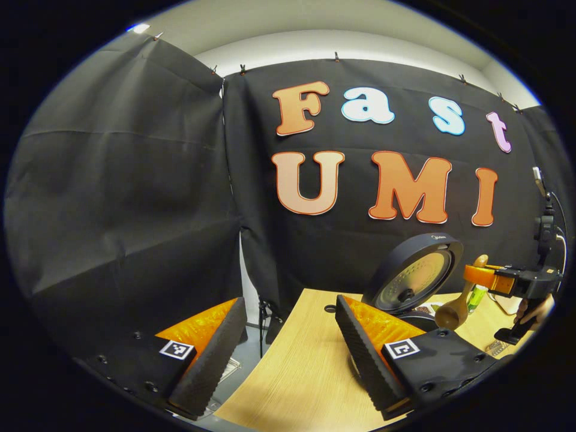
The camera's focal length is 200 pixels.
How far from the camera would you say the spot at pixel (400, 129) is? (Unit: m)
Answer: 0.643 m
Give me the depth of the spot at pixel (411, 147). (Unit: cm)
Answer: 64.1 cm
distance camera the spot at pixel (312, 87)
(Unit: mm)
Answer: 733 mm
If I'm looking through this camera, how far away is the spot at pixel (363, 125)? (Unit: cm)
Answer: 69.9 cm
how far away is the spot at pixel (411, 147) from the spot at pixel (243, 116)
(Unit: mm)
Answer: 849 mm
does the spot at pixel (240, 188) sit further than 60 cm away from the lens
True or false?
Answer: true
